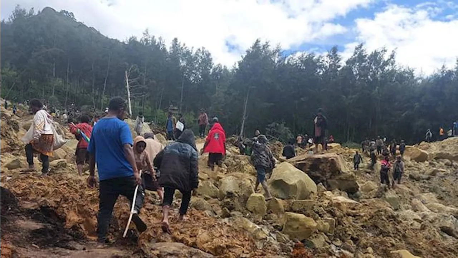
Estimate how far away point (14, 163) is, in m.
8.99
